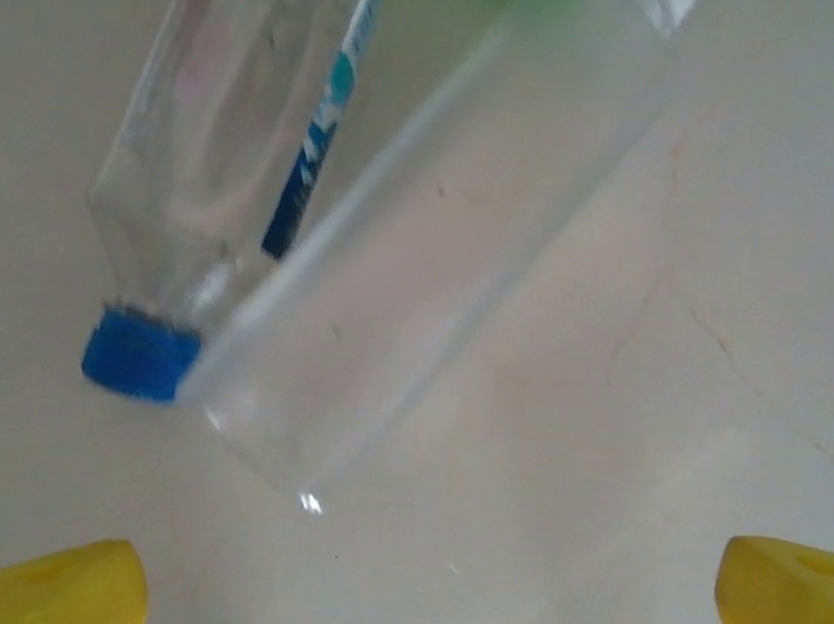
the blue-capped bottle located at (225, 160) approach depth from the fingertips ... 10.5 centimetres
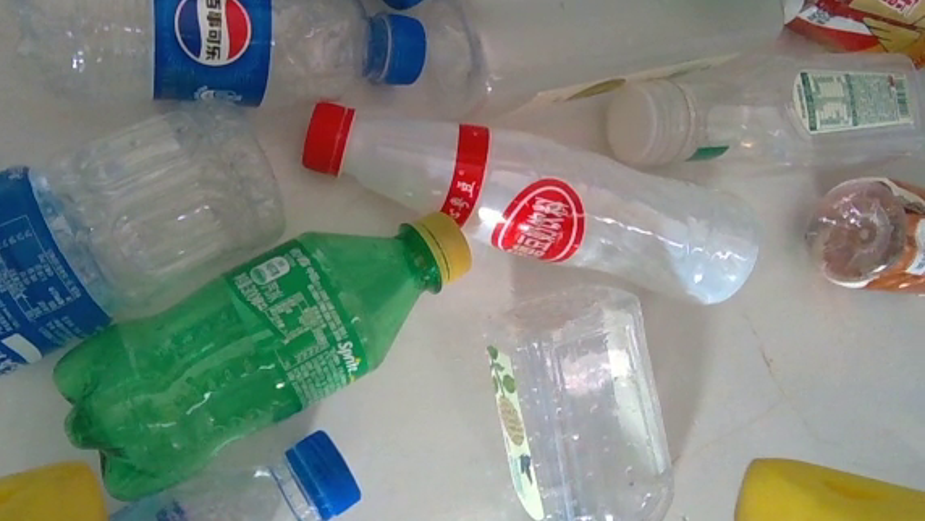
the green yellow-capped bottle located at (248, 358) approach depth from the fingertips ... 11.1 centimetres
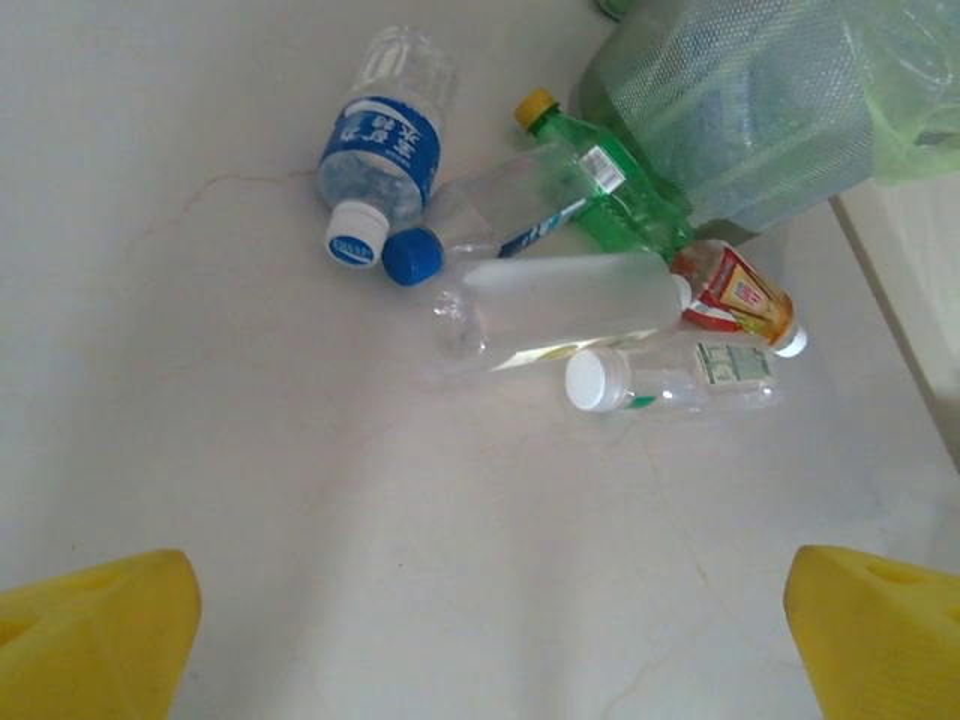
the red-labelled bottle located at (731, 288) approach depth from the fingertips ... 34.8 centimetres
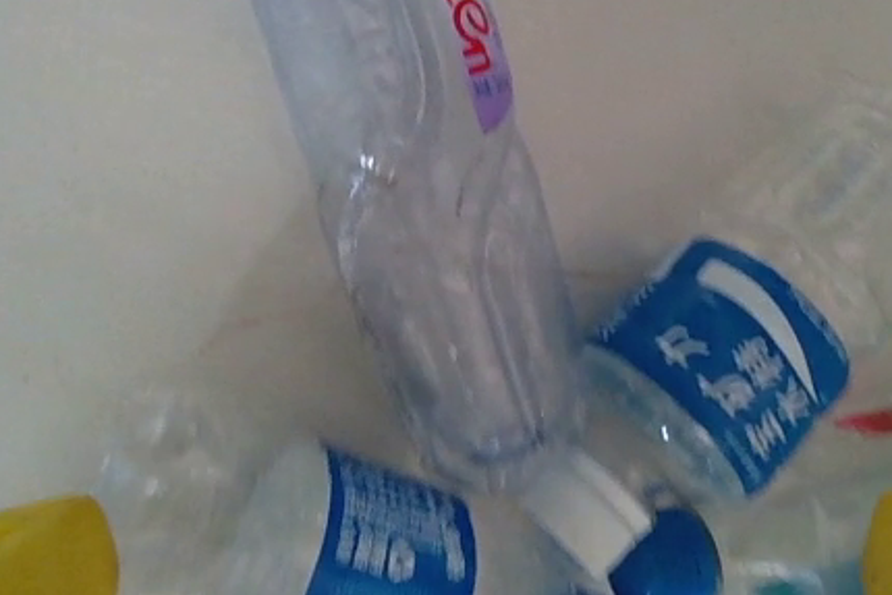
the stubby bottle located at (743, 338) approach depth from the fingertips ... 10.4 centimetres
